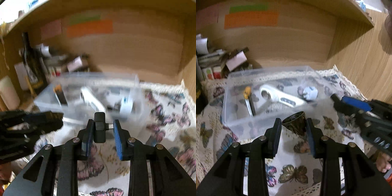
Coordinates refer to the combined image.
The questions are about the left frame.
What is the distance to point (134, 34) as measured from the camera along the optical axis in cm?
28.0

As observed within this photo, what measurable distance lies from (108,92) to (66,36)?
0.33m

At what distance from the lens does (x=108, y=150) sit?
166 mm

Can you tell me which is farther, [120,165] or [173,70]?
[173,70]

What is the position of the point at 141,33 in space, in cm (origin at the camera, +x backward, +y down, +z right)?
(-26.8, -25.4, 16.3)

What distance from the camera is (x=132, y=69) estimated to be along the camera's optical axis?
37.4 cm

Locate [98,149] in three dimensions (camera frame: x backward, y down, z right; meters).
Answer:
(-0.170, 0.105, 0.001)

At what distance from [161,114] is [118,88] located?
0.17m

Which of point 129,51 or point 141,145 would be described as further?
point 129,51

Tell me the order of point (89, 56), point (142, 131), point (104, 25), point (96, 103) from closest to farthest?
point (142, 131) → point (96, 103) → point (104, 25) → point (89, 56)

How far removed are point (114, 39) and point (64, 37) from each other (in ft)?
0.77

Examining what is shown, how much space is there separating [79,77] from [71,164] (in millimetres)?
292

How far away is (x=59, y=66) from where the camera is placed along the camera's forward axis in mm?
341

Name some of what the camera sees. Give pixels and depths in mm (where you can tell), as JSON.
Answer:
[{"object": "metal plug", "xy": [100, 128], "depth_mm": 112}, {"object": "bin", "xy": [137, 90]}, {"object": "lace-edged cloth", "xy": [195, 120]}, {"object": "white cylinder", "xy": [8, 92]}]

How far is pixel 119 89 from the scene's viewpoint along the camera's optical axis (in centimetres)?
32.8

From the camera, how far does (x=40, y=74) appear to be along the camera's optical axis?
323 millimetres

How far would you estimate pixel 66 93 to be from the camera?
34.0 centimetres

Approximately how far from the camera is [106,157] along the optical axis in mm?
154
